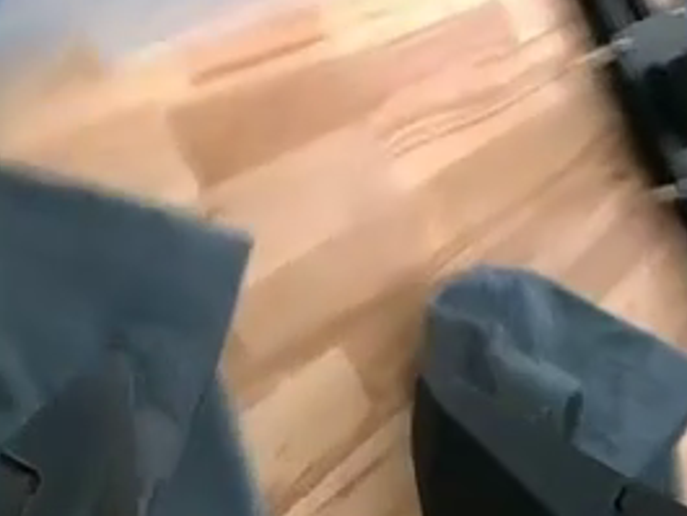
The distance from the camera to pixel (x=532, y=125) comes out to 21.9 in.
Comparing pixel (x=540, y=400) with pixel (x=657, y=37), the nearer to the camera is pixel (x=540, y=400).
In terms of distance to the camera, between pixel (x=86, y=172) and pixel (x=652, y=29) the larger belongs to pixel (x=652, y=29).
Of pixel (x=480, y=250) and pixel (x=667, y=245), nearest the camera position is pixel (x=480, y=250).
From pixel (x=532, y=125) to pixel (x=480, y=250) it is 4.6 in.
